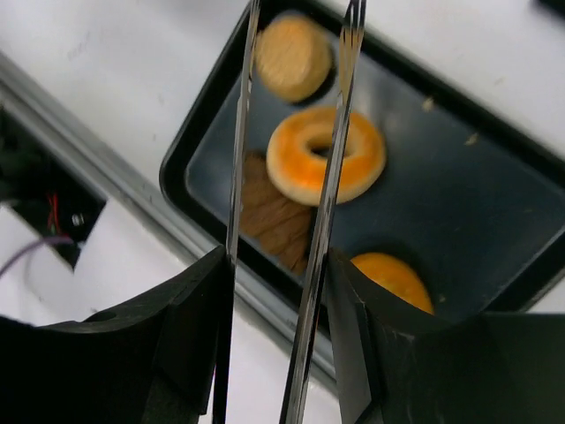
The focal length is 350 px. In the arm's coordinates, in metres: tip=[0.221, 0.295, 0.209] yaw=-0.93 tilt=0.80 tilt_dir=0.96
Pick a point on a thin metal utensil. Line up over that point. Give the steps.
Thin metal utensil: pixel (226, 309)
Where the gripper would land: (349, 207)
Error right in the image ≈ -0.012 m
Error up in the image ≈ -0.018 m
Image right, in the arm's axes = (cos(yaw), sin(yaw)) = (cos(-0.93), sin(-0.93)) = (0.598, -0.802)
Image up, in the arm's axes = (-sin(yaw), cos(yaw)) = (0.802, 0.598)
Move = error right * image right + error up * image up = -0.012 * (0.598, -0.802) + (-0.018) * (0.802, 0.598) = (-0.022, -0.001) m
New position = tip + move = (0.221, 0.295) + (-0.022, -0.001) = (0.199, 0.294) m
Distance to move = sqrt((-0.022)^2 + (-0.001)^2) = 0.022 m
Lined up to begin with (within 0.02 m)? 0.022 >= 0.02, so no
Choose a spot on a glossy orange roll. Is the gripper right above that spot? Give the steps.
Glossy orange roll: pixel (383, 268)
Where the gripper would land: (349, 207)
Error right in the image ≈ 0.035 m
Error up in the image ≈ -0.049 m
Image right, in the arm's axes = (cos(yaw), sin(yaw)) = (cos(-0.93), sin(-0.93)) = (0.598, -0.802)
Image up, in the arm's axes = (-sin(yaw), cos(yaw)) = (0.802, 0.598)
Move = error right * image right + error up * image up = 0.035 * (0.598, -0.802) + (-0.049) * (0.802, 0.598) = (-0.018, -0.057) m
New position = tip + move = (0.221, 0.295) + (-0.018, -0.057) = (0.203, 0.238) m
Distance to move = sqrt((-0.018)^2 + (-0.057)^2) = 0.060 m
Lined up (within 0.02 m)? 0.060 >= 0.02, so no
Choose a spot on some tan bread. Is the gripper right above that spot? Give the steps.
Tan bread: pixel (293, 55)
Where the gripper would land: (349, 207)
Error right in the image ≈ -0.040 m
Error up in the image ≈ 0.128 m
Image right, in the arm's axes = (cos(yaw), sin(yaw)) = (cos(-0.93), sin(-0.93)) = (0.598, -0.802)
Image up, in the arm's axes = (-sin(yaw), cos(yaw)) = (0.802, 0.598)
Move = error right * image right + error up * image up = -0.040 * (0.598, -0.802) + 0.128 * (0.802, 0.598) = (0.079, 0.109) m
New position = tip + move = (0.221, 0.295) + (0.079, 0.109) = (0.300, 0.404) m
Distance to move = sqrt(0.079^2 + 0.109^2) = 0.135 m
Lined up (within 0.02 m)? 0.135 >= 0.02, so no
